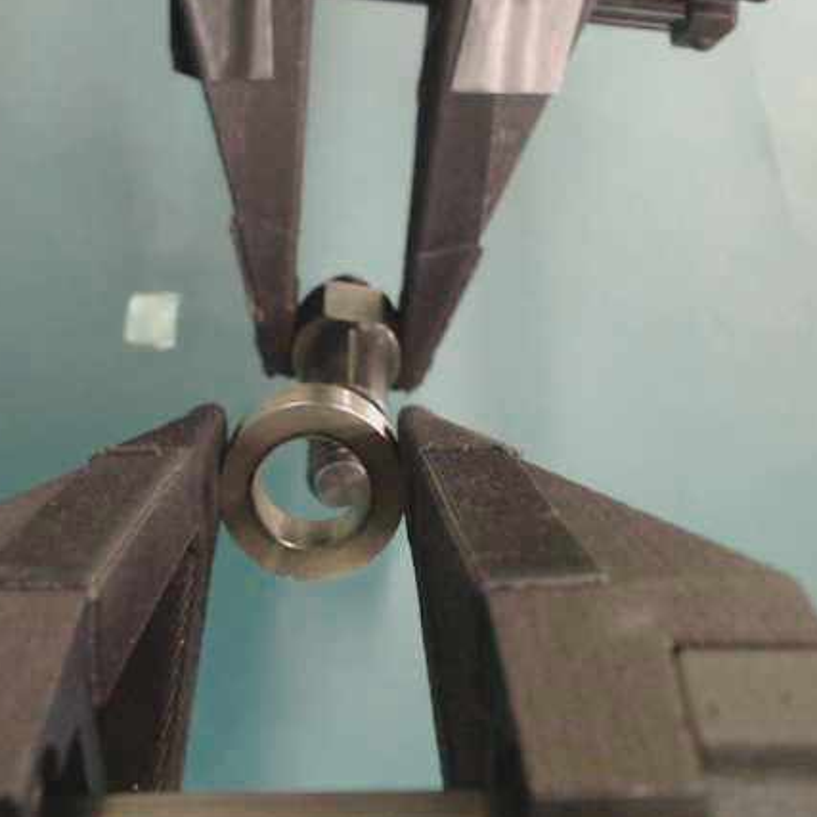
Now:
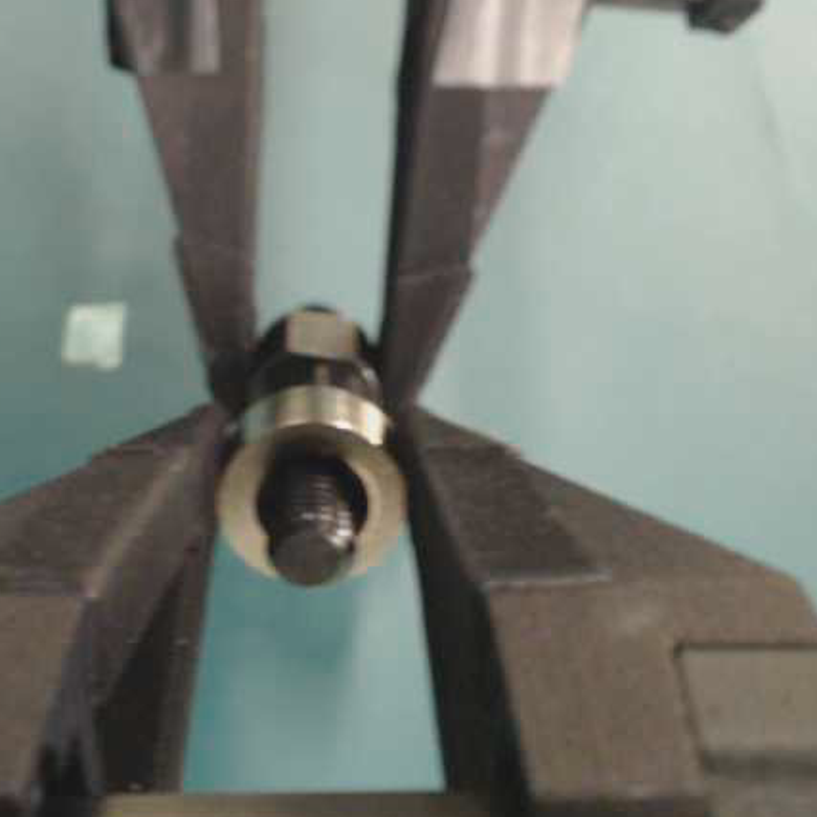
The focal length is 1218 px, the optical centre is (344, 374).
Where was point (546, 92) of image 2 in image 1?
[545, 100]
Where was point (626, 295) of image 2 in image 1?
[624, 284]
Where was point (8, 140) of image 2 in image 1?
[82, 138]
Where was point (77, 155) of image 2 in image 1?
[142, 153]
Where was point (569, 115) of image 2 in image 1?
[575, 122]
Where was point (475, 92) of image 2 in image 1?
[486, 98]
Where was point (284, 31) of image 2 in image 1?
[324, 46]
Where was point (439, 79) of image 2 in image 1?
[455, 87]
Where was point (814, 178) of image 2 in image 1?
[799, 185]
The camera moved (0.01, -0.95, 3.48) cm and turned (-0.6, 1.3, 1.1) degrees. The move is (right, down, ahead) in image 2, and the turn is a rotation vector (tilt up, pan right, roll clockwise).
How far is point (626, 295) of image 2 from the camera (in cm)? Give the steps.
Match in image 1: (624, 284)
Lens distortion: small
Corrected for the turn = (624, 284) rotated by (0.6, -1.3, -1.1) degrees = (593, 267)
Shift in x = 593 - 626 = -33 px
Pixels from centre = 593 - 344 = 249 px
Depth = (focal length * move right - pixels from centre * move ahead) / shift = (1218 * 0.01 - 249 * 3.48) / (-33) = (12.18 - 866.52) / (-33) = -854.34 / (-33) = 25.9 cm
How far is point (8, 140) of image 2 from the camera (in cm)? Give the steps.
Match in image 1: (82, 138)
Lens distortion: small
Corrected for the turn = (82, 138) rotated by (0.6, -1.3, -1.1) degrees = (48, 129)
Shift in x = 48 - 8 = 40 px
Pixels from centre = 48 - 344 = -296 px
Depth = (focal length * move right - pixels from centre * move ahead) / shift = (1218 * 0.01 - (-296) * 3.48) / 40 = (12.18 - (-1030.08)) / 40 = 1042.26 / 40 = 26.1 cm
